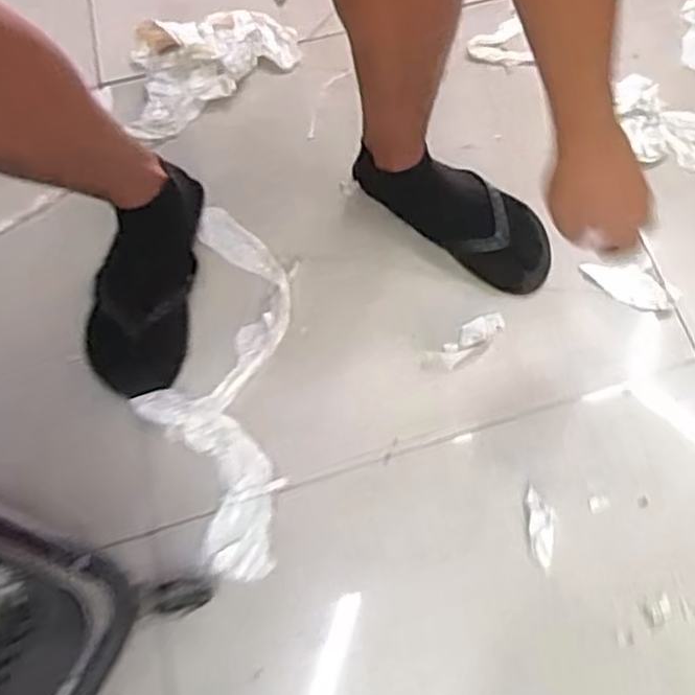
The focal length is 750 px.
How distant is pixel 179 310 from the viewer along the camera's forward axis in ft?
2.929

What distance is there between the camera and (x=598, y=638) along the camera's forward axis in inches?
27.91

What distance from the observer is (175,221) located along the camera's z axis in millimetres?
917

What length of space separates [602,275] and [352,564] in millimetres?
417

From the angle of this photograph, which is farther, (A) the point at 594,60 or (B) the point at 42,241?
(B) the point at 42,241

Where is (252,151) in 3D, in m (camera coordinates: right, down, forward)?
(-0.121, -0.262, 1.014)

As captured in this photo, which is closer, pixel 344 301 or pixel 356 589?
pixel 356 589

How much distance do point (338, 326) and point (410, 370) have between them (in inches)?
3.81

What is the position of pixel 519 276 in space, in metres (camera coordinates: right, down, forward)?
(0.202, -0.083, 0.855)

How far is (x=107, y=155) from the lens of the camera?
714mm

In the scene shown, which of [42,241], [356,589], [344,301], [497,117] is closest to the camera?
[356,589]

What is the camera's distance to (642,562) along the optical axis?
72.3 centimetres

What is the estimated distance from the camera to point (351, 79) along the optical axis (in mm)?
1010

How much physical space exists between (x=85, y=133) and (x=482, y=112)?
1.726 ft

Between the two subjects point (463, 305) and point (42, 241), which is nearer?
point (463, 305)

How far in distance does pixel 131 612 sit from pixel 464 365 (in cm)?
38.8

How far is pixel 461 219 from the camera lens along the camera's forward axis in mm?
872

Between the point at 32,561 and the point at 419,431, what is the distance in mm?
361

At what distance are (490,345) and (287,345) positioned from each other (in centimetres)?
22.5

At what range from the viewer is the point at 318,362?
2.809 ft

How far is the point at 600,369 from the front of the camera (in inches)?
31.61

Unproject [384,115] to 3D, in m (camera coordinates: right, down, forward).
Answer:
(0.037, -0.231, 0.735)

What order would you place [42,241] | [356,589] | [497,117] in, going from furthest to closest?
[42,241]
[497,117]
[356,589]
